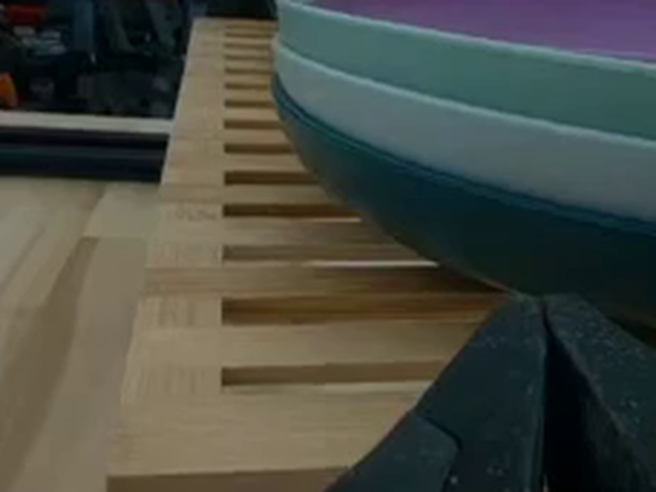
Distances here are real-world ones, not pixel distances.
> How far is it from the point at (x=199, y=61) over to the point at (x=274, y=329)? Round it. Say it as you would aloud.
Twenty-five centimetres
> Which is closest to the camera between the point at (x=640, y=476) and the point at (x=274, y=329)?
The point at (x=640, y=476)
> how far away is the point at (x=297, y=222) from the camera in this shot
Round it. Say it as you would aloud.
Twenty-three centimetres
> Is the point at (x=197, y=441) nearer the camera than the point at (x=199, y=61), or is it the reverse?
The point at (x=197, y=441)
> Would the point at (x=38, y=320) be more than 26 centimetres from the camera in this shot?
Yes
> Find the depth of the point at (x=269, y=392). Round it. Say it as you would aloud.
Sixteen centimetres
